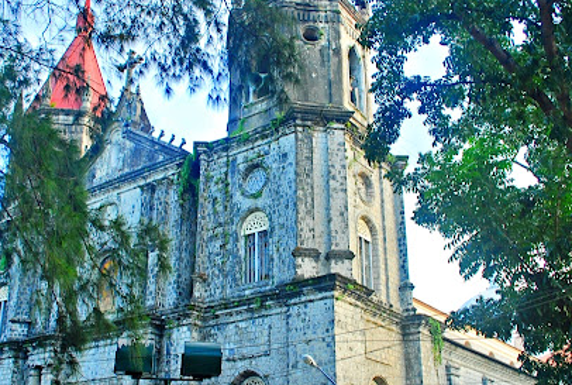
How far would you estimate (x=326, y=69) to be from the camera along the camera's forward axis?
72.2ft

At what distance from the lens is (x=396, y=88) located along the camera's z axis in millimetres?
12559

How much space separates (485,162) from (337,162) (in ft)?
21.1

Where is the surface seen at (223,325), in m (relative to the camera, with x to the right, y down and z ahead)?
(-1.73, 3.64, 19.93)

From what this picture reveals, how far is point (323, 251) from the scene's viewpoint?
19367mm

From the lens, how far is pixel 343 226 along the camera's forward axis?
64.6ft

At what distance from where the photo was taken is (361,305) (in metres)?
19.2

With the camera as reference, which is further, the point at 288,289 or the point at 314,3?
the point at 314,3

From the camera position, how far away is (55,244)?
8.45 meters

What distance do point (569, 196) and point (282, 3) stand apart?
11.8 metres

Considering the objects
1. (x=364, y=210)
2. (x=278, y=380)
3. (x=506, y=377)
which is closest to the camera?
(x=278, y=380)

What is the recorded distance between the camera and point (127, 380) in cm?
2068

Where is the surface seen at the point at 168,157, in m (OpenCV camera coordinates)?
(-3.88, -1.16, 23.96)

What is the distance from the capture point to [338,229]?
19.6m

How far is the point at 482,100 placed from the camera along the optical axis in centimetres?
1201

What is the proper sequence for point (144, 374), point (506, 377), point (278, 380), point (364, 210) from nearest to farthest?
point (144, 374), point (278, 380), point (364, 210), point (506, 377)

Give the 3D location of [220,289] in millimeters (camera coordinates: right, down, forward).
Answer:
(-1860, 2757, 20567)

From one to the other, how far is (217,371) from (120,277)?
2145mm

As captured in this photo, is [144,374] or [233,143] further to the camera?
[233,143]

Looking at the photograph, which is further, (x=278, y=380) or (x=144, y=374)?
(x=278, y=380)

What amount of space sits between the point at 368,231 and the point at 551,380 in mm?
7897

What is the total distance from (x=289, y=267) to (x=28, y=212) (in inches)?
446

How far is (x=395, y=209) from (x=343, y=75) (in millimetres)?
4508
